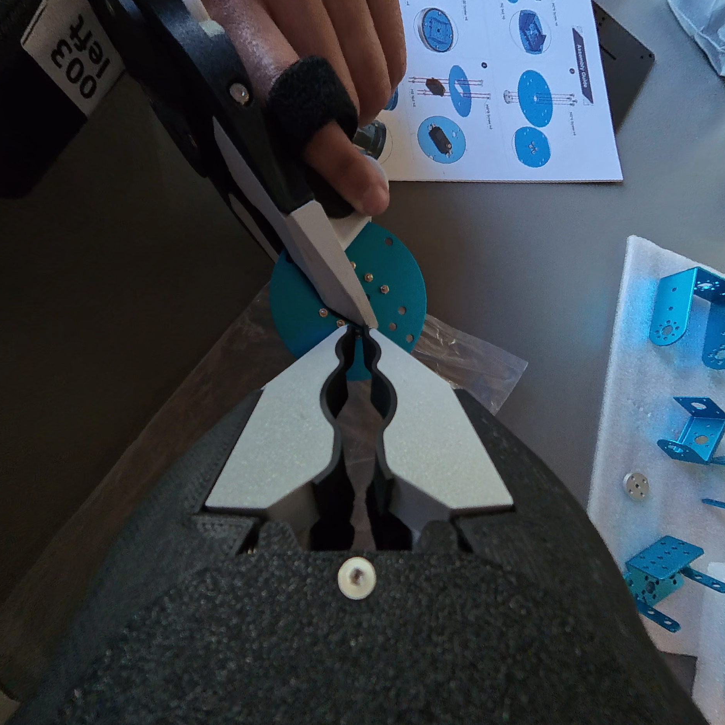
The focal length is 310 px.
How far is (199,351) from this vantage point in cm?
19.5

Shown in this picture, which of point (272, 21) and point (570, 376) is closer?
point (272, 21)

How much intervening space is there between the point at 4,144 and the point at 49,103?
2.4cm

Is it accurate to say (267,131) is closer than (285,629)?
No

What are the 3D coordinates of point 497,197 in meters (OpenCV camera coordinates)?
(0.108, -0.132, 0.249)

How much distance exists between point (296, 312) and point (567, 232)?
9.55 inches

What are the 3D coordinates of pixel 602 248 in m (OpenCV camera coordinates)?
(0.201, -0.097, 0.263)

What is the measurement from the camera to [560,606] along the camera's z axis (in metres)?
0.046

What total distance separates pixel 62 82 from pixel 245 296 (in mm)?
113

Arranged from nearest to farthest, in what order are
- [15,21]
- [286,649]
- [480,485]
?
1. [286,649]
2. [480,485]
3. [15,21]

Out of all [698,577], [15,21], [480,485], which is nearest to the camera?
[480,485]

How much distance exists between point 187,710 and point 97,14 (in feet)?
0.692

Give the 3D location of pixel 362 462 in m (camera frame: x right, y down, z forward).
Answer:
(0.000, 0.066, 0.206)

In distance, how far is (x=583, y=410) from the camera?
0.794 ft

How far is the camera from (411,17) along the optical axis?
24.8cm

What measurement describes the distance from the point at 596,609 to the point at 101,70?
0.237m

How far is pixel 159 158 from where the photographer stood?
20.3cm

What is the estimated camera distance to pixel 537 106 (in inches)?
10.42

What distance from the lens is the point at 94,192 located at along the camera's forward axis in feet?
0.634

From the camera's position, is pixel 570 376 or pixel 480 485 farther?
pixel 570 376

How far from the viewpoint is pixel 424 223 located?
23.5 cm

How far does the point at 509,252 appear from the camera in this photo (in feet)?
0.806

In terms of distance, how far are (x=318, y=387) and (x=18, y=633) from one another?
0.222 meters
